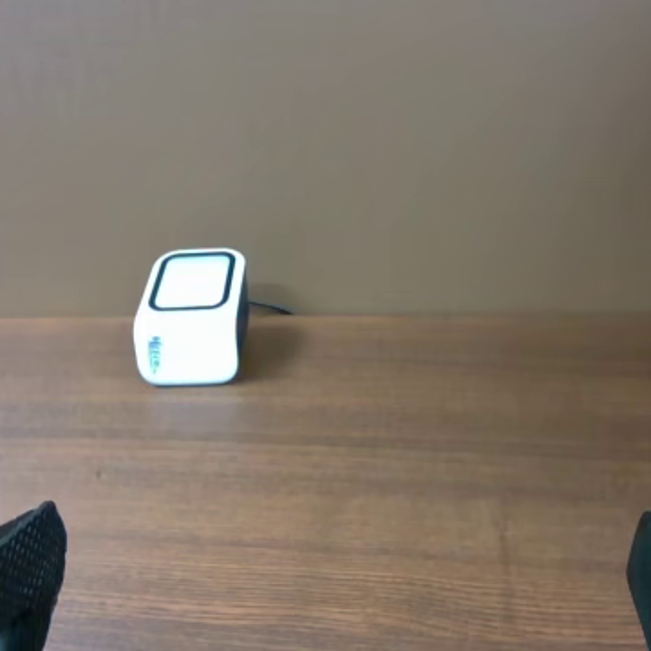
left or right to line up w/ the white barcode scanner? left
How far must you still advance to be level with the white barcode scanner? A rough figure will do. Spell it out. thirty-eight centimetres
